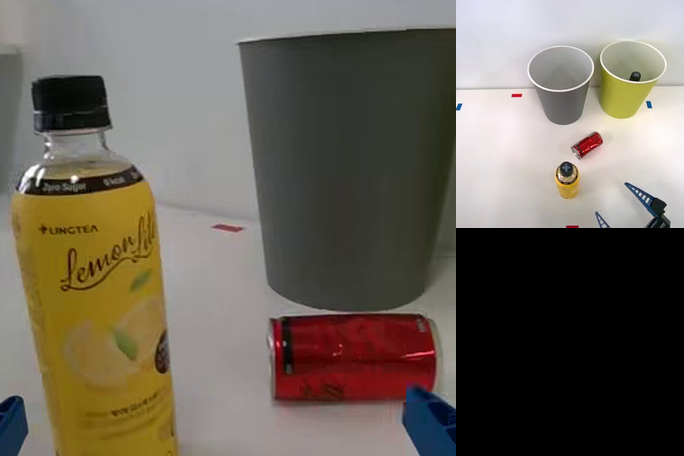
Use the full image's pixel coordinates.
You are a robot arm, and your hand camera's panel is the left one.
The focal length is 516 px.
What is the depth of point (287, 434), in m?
0.307
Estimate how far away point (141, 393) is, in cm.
23.9
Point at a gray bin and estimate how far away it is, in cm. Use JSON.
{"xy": [355, 165], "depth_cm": 39.9}
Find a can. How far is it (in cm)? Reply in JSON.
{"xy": [353, 357], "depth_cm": 31.2}
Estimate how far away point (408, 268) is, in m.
0.450
